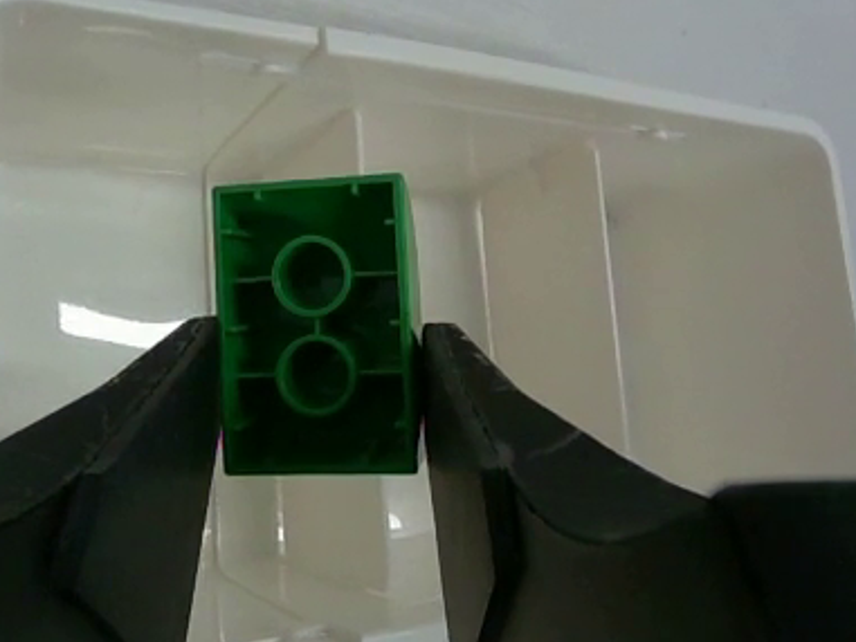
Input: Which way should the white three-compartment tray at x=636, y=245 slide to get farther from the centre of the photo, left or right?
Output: right
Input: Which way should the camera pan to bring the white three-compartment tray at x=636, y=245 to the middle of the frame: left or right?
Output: right
